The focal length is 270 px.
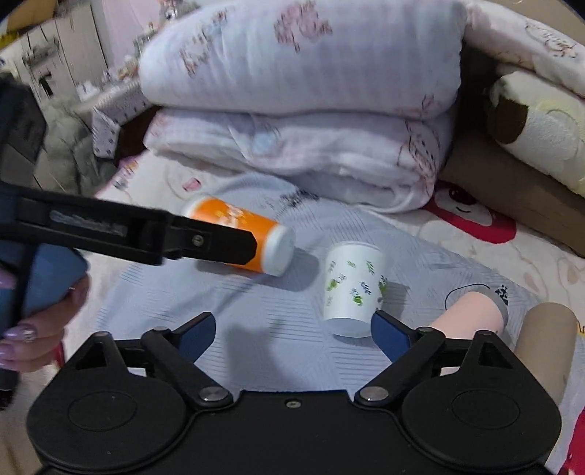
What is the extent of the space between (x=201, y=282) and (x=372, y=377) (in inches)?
9.27

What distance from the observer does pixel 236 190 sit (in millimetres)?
461

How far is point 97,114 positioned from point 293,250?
1.065 metres

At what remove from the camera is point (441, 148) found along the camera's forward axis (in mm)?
375

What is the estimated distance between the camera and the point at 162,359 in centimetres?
6.9

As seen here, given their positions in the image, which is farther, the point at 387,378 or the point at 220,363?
the point at 220,363

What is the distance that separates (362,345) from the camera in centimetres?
26.5

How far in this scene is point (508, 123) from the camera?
0.264 meters

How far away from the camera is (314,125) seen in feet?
1.236

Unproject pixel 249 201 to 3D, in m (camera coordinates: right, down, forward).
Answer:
(-0.073, -0.087, 0.442)

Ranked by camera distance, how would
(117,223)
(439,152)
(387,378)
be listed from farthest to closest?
(439,152)
(117,223)
(387,378)

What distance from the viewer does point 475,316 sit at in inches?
8.09

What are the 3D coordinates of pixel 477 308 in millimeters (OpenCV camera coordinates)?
(173, 52, 210)

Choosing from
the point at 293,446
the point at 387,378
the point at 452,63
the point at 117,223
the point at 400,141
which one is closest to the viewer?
the point at 293,446

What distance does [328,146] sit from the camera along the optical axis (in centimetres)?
36.7

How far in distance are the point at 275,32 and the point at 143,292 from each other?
40.3 centimetres

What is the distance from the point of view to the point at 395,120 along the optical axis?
0.336 meters

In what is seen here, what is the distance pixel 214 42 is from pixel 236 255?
1.322ft

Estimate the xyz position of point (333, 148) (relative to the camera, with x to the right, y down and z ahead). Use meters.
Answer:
(0.058, -0.150, 0.365)

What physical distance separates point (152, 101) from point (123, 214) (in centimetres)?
58.0

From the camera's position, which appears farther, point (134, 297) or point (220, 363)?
point (134, 297)

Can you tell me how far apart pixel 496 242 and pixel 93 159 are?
5.375ft

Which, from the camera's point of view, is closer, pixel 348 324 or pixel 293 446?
pixel 293 446
